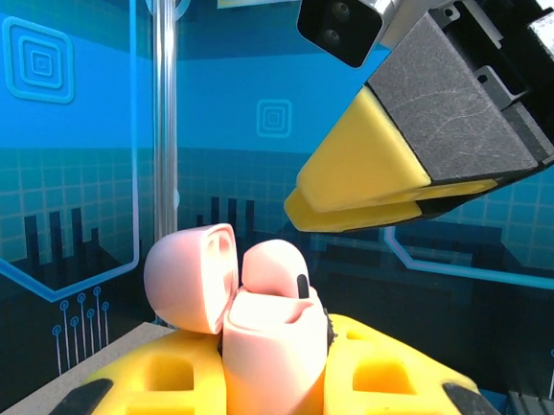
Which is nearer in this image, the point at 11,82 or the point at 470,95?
the point at 470,95

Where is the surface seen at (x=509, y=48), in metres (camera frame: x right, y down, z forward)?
(0.076, -0.052, 0.121)

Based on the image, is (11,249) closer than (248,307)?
No

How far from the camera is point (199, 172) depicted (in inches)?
32.88

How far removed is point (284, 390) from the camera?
0.205 ft

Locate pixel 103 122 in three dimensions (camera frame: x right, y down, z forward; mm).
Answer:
(-329, -162, 699)

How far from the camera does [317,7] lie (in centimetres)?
17.5

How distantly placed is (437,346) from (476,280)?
0.148 meters

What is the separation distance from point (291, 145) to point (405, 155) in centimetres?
65.4

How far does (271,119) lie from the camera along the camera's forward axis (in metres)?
0.756

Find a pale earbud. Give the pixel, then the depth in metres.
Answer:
(270,266), 0.090 metres

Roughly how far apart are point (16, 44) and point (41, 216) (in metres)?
0.263

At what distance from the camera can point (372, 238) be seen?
72.0 cm

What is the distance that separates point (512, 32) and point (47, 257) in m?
0.689

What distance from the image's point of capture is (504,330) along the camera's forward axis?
0.658m

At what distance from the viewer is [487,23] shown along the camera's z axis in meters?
0.122

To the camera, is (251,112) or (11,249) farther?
(251,112)

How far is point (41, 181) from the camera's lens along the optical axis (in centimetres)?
59.3
